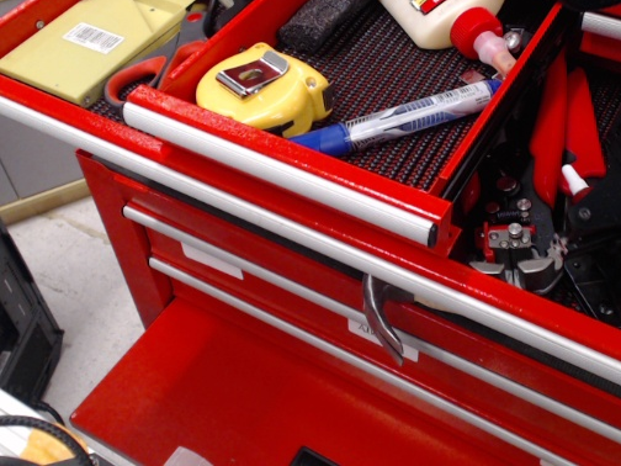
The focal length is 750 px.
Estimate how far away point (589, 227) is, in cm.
30.8
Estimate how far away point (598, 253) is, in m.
0.369
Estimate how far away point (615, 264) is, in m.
0.340
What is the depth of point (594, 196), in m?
0.317
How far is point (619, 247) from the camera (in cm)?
33.4
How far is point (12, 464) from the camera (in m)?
0.254
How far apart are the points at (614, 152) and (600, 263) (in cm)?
6.5
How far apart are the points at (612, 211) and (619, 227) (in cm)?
1.9
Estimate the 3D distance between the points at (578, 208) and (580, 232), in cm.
1.1
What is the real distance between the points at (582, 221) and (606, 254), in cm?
6.2
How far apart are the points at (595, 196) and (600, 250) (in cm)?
5.9
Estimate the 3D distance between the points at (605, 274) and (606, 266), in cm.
0.5
